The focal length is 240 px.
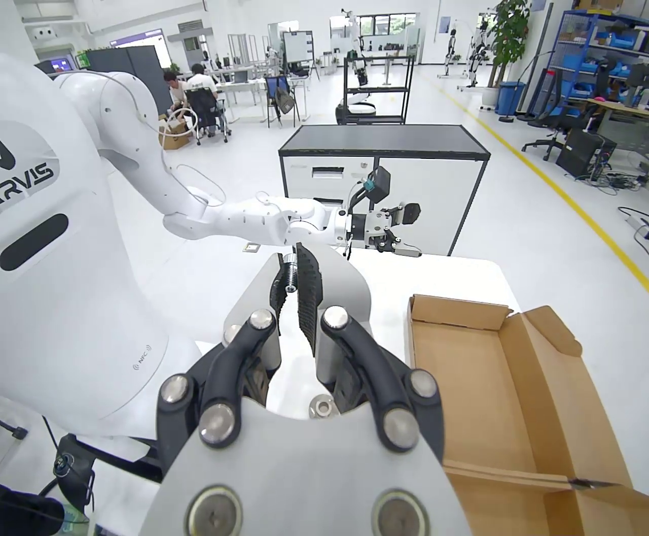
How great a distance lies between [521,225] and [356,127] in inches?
69.10

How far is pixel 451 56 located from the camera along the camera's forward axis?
16.011ft

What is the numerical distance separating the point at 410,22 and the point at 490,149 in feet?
12.767

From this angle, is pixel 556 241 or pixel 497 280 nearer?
pixel 497 280

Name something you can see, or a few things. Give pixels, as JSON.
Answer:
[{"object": "small threaded metal bolt", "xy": [289, 272]}]

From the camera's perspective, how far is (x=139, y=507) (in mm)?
581

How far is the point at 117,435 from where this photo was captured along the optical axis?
0.370m

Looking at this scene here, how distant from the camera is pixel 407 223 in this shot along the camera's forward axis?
52.6 cm

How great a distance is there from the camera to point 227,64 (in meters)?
5.190

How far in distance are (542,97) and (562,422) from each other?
5218 mm

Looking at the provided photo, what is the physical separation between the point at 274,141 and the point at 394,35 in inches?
156.00

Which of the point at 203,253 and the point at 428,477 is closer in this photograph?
the point at 428,477

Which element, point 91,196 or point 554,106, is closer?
point 91,196

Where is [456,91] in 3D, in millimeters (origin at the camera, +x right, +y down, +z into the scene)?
(3259, -3798, 5234)

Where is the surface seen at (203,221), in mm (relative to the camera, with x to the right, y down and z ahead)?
(-253, -87, 566)

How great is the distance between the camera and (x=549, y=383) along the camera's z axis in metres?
0.402

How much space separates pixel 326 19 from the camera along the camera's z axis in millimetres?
4830

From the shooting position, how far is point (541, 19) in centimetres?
308.3
